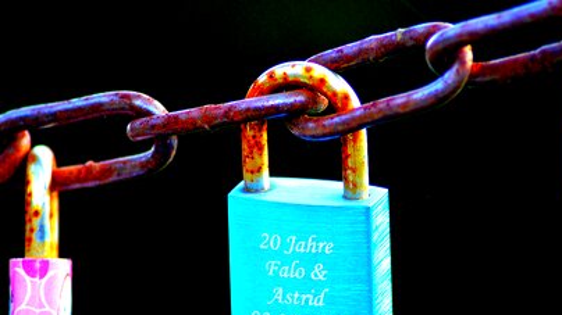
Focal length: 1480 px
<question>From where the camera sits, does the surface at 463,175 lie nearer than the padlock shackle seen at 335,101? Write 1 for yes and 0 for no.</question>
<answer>0</answer>
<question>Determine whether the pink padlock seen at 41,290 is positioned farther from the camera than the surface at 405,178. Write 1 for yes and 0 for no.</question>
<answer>0</answer>
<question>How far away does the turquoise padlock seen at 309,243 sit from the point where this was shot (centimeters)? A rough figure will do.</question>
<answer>36</answer>
